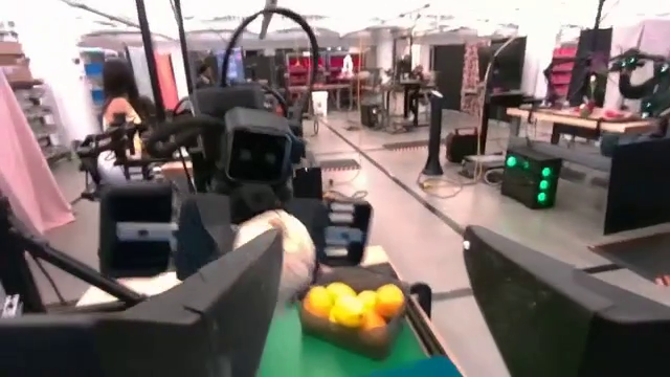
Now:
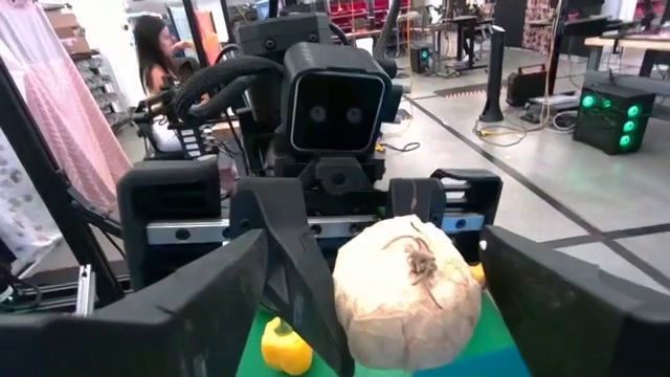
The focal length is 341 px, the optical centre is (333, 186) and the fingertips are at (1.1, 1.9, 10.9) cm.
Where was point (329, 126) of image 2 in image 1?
[253, 163]
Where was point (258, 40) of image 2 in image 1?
[208, 102]
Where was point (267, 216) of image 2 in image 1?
[203, 218]
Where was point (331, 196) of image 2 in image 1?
[252, 212]
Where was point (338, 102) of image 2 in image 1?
[259, 148]
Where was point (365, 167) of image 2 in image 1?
[278, 193]
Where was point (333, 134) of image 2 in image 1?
[255, 169]
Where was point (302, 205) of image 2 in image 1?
[227, 212]
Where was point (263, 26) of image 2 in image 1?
[213, 94]
